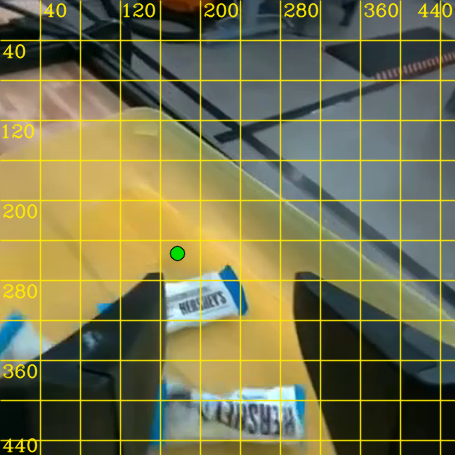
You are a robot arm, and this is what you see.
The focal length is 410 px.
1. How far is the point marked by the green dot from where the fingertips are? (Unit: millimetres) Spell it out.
One hundred eighty-seven millimetres
